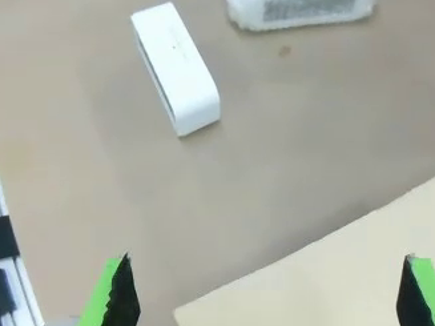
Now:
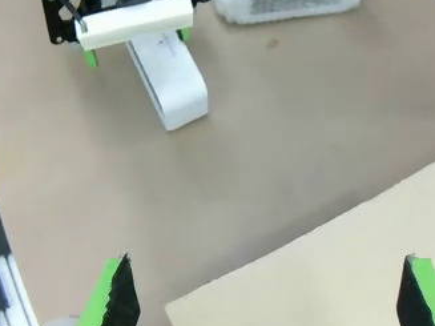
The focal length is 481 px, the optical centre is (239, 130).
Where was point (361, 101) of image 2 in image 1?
[372, 110]
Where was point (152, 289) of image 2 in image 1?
[161, 294]
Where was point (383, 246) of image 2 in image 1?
[391, 253]
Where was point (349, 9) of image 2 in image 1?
[361, 18]
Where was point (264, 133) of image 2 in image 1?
[274, 140]
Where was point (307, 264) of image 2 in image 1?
[317, 271]
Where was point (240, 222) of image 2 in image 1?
[249, 229]
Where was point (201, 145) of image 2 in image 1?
[212, 151]
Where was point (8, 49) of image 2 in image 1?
[20, 52]
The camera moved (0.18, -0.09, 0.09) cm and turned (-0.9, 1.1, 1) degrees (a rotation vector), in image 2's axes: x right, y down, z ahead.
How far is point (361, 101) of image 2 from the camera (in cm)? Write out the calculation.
Same point in image 1: (372, 110)
Lens distortion: small
With the camera's turn undone = (372, 110) rotated by (0.9, -1.1, -1) degrees = (362, 100)
Parallax in x = 362 - 361 = 1 px, too small to triangulate
Estimated depth ≈ 52.6 cm
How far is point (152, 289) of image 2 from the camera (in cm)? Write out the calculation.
Same point in image 1: (161, 294)
Lens distortion: too large to triangulate
Estimated depth ≈ 44.3 cm
